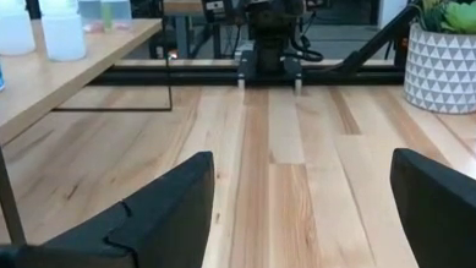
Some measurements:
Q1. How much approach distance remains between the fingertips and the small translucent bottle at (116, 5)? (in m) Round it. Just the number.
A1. 0.40

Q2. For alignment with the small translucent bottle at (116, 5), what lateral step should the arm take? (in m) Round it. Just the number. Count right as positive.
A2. -0.20

